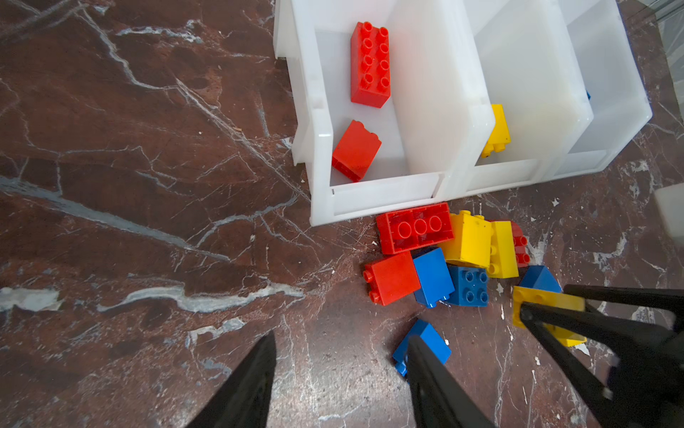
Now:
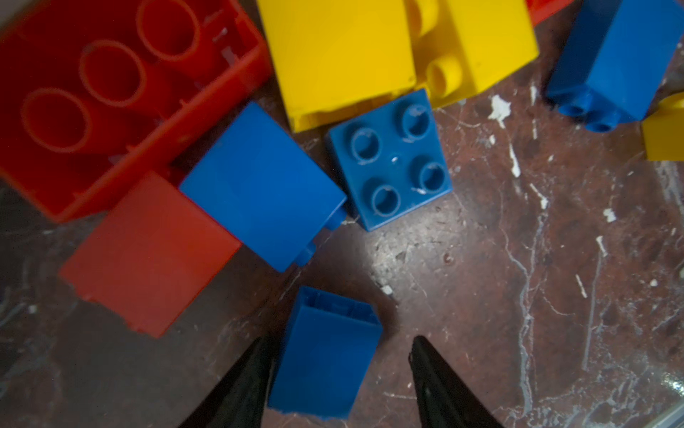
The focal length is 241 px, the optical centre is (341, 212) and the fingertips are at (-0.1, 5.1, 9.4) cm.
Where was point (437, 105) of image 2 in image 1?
[489, 275]
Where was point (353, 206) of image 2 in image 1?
[455, 294]
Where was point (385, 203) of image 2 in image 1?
[469, 297]
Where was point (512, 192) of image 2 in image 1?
[500, 325]
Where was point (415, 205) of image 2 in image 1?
[477, 305]
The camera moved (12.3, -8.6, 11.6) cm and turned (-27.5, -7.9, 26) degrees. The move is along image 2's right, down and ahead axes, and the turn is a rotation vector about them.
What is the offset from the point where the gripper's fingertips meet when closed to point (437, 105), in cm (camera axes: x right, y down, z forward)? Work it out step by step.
Match in image 1: (489, 275)
Lens distortion: small
Without the rotation = (489, 275) rotated by (27.5, 7.9, -26) degrees = (537, 68)
Disparity in x = 537 - 437 = 100 px
Pixels from centre = 537 - 341 = 196 px
Depth = (focal length * move right - pixels from centre * move ahead) / disparity = (241 * 12.3 - 196 * 11.6) / 100 = (2964.3 - 2273.6) / 100 = 690.7 / 100 = 6.9 cm
Right of the camera ~ 2.8 cm
Down from the camera ~ -2.9 cm
From the fingertips = (right, down, depth) - fingertips = (2.8, -2.9, 6.9) - (-0.1, 5.1, 9.4) = (2.9, -8.0, -2.5) cm
Would closing now pinch that exact spot? no
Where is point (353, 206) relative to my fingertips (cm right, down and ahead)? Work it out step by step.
Match in image 1: (455, 294)
Lens distortion: small
Without the rotation = (455, 294) rotated by (27.5, 7.9, -26) degrees = (499, 109)
Disparity in x = 499 - 353 = 146 px
Pixels from centre = 499 - 341 = 158 px
Depth = (focal length * move right - pixels from centre * move ahead) / disparity = (241 * 12.3 - 158 * 11.6) / 146 = (2964.3 - 1832.8) / 146 = 1131.5 / 146 = 7.8 cm
Right of the camera = (x - centre x) * depth / focal length = (353 - 341) * 7.8 / 241 = 0.4 cm
Down from the camera = (y - centre y) * depth / focal length = (206 - 212) * 7.8 / 241 = -0.2 cm
From the fingertips = (right, down, depth) - fingertips = (0.4, -0.2, 7.8) - (-0.1, 5.1, 9.4) = (0.5, -5.3, -1.6) cm
Would closing now pinch that exact spot? no
